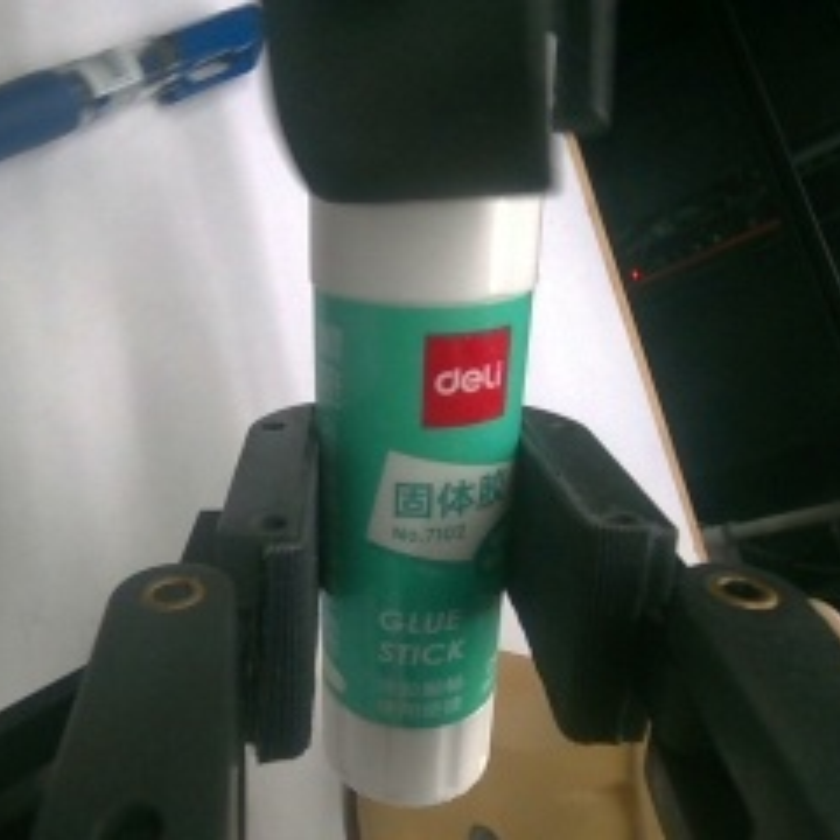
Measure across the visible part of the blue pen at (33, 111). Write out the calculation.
Real size ≈ 1.1 cm
Opposite edges: (22, 79), (44, 141)
Size in pixels = √((44 - 22)² + (141 - 79)²) = 66 px
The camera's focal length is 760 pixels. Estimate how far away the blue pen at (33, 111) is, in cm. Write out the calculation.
Distance from the camera = focal length · real size / size in pixels = 760 · 1.1 / 66 = 12.7 cm
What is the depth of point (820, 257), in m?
1.004
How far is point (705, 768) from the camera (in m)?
0.066
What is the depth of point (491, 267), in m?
0.076
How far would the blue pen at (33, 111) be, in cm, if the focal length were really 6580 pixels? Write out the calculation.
Distance from the camera = focal length · real size / size in pixels = 6580 · 1.1 / 66 = 109.7 cm
